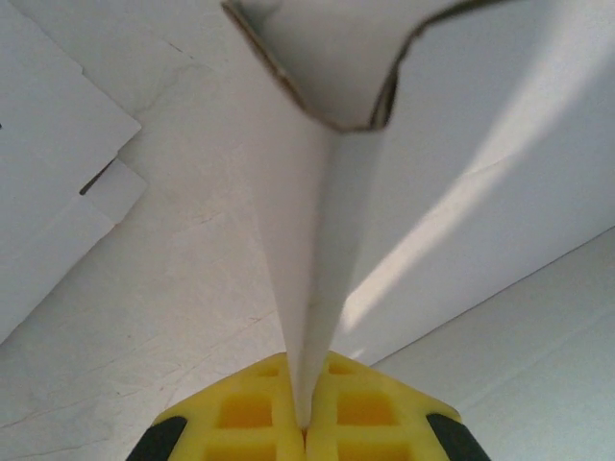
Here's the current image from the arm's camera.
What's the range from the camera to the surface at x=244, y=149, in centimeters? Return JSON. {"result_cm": 27.0}
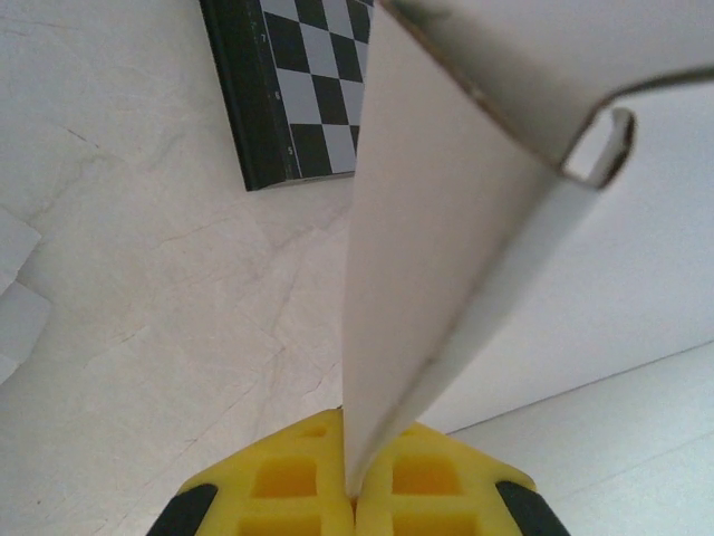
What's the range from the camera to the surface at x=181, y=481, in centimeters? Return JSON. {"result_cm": 26.7}
